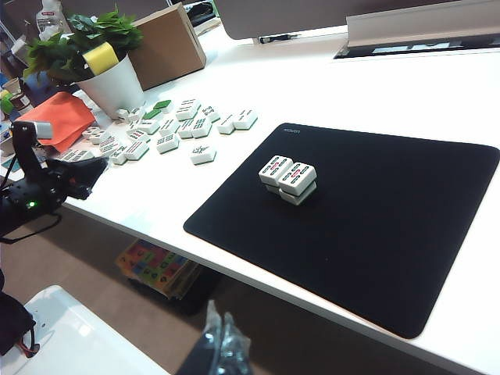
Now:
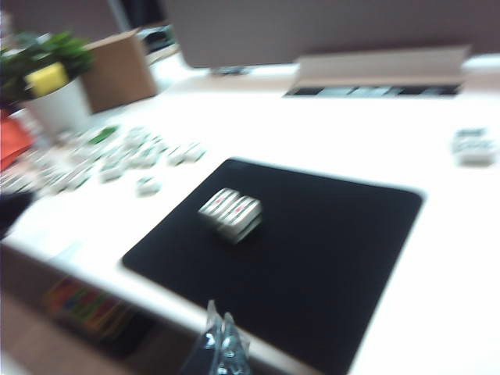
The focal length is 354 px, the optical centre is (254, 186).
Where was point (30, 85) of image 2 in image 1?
[85, 65]
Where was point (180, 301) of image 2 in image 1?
[243, 262]
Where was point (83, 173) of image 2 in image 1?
[142, 146]
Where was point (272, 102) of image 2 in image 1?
[321, 67]
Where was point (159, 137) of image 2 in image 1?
[211, 107]
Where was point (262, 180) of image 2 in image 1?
[317, 144]
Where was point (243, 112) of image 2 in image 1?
[293, 77]
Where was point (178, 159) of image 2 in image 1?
[231, 128]
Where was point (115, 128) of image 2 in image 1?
[167, 102]
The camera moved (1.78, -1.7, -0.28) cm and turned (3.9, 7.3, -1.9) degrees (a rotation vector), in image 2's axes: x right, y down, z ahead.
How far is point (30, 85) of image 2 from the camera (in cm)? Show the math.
Same point in image 1: (85, 65)
Lens distortion: small
With the camera's turn undone = (85, 65) rotated by (-3.9, -7.3, 1.9) degrees = (34, 77)
Disparity in y = 77 - 85 = -8 px, too small to triangulate
Depth ≈ 85.0 cm
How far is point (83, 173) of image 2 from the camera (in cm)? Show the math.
Same point in image 1: (142, 146)
Lens distortion: small
With the camera's turn undone = (142, 146) rotated by (-3.9, -7.3, 1.9) degrees = (92, 164)
Disparity in x = 92 - 83 = 9 px, too small to triangulate
Depth ≈ 76.2 cm
